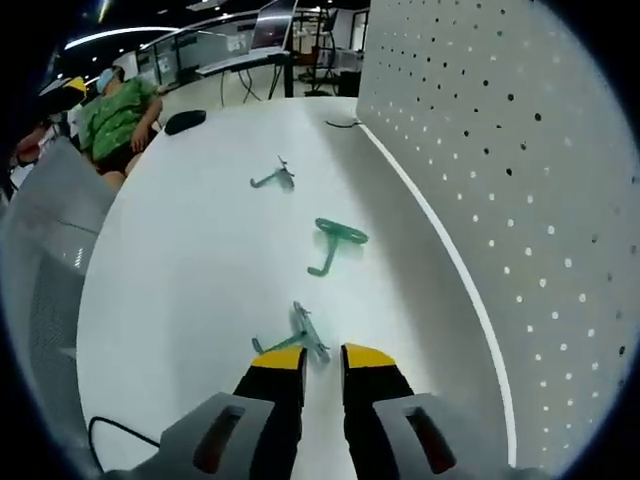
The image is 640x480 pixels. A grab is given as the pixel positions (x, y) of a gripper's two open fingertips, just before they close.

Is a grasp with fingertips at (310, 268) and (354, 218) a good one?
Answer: Yes

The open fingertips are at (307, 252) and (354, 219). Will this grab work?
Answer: Yes

